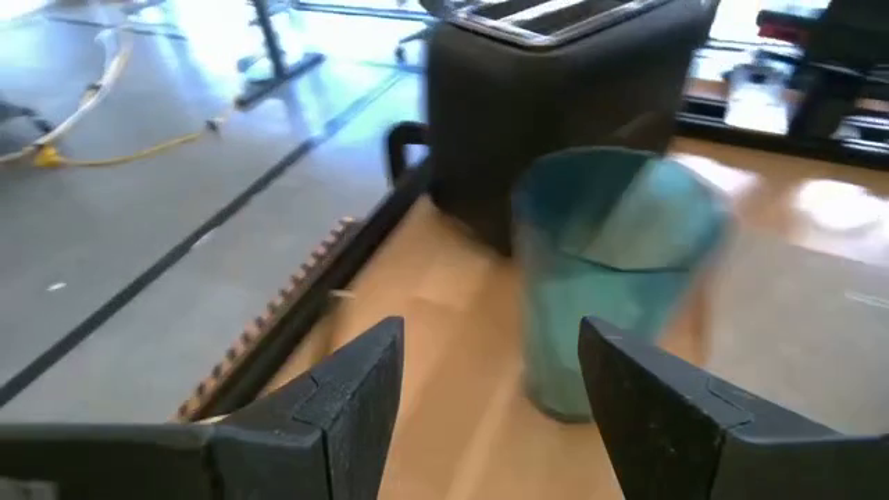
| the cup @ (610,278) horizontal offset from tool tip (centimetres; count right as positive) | 5.5 |
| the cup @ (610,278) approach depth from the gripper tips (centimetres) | 7.2 |
